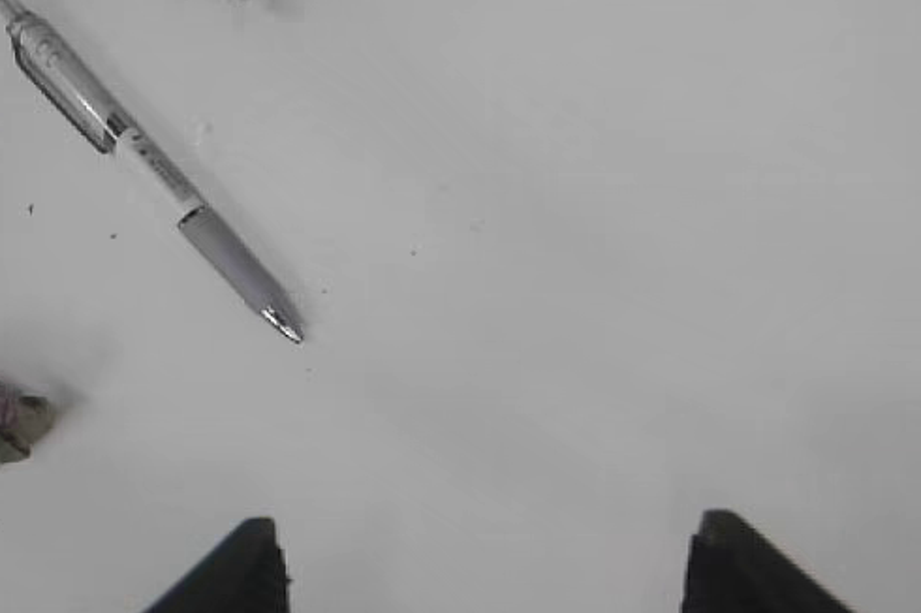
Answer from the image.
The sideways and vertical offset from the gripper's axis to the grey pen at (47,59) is 13.7 cm to the left and 3.4 cm up.
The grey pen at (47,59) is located 26.1 cm from the end effector's fingertips.
